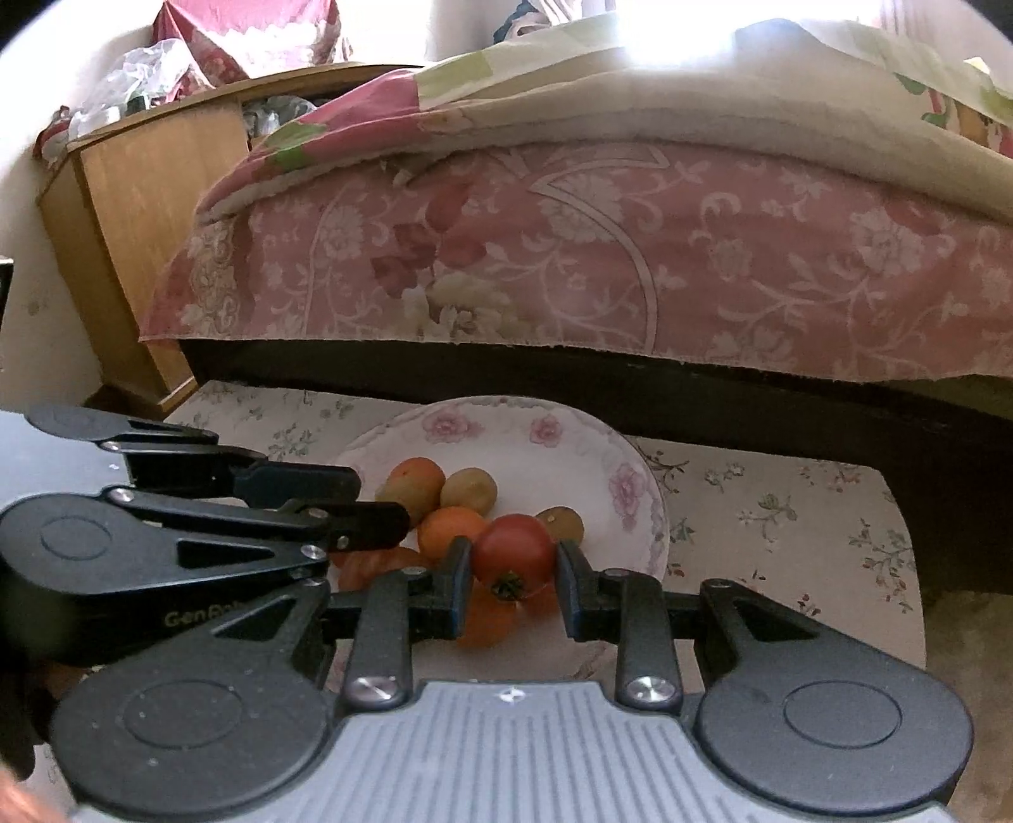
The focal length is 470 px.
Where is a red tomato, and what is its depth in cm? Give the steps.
Location: (515, 552)
Endpoints: (481, 582), (547, 531)
Apparent span = √((547 - 481)² + (582 - 531)²) = 83 px
Physical span ≈ 2.5 cm
Depth = focal length × physical span / apparent span = 470 × 2.5 / 83 = 14.2 cm
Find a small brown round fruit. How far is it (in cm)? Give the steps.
Location: (473, 490)
Endpoints: (444, 484), (496, 495)
Apparent span = √((496 - 444)² + (495 - 484)²) = 53 px
Physical span ≈ 2.6 cm
Depth = focal length × physical span / apparent span = 470 × 2.6 / 53 = 23.1 cm
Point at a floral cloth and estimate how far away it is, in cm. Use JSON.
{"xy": [814, 535], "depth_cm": 19.8}
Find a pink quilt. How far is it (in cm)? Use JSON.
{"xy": [638, 247], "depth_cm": 21.9}
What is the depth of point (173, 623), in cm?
7.5
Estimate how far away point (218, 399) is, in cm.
38.4
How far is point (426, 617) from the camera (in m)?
0.094
